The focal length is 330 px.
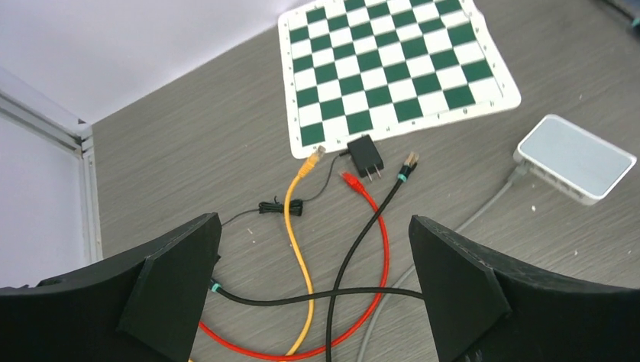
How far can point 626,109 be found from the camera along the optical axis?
16.17 inches

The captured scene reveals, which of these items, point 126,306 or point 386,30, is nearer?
point 126,306

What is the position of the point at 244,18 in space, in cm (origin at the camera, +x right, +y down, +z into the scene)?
(-14.4, -30.9, 62.4)

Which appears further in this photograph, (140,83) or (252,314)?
(140,83)

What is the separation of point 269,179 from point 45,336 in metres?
0.45

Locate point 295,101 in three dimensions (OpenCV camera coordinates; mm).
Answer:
(-40, -132, 547)

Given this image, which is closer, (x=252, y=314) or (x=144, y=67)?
(x=252, y=314)

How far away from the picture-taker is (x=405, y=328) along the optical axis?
1.231 feet

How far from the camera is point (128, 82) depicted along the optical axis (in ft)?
2.08

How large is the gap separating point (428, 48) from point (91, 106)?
638mm

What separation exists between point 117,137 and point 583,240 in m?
0.74

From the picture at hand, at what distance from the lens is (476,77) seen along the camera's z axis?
481 mm

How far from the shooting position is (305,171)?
37.9 centimetres

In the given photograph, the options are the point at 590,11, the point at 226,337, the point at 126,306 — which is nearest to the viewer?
the point at 126,306

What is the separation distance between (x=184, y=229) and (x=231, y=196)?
0.40 meters

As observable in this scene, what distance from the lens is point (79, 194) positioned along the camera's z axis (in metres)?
0.61

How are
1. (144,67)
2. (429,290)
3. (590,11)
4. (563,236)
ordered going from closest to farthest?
(429,290), (563,236), (590,11), (144,67)

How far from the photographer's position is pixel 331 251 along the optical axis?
43.3cm

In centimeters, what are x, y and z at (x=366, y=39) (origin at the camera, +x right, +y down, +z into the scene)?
(7.9, -24.2, 56.2)

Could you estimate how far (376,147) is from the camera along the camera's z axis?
477 mm

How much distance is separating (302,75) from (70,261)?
502mm

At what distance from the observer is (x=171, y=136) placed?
58.7cm

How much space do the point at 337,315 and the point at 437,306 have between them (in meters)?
0.31
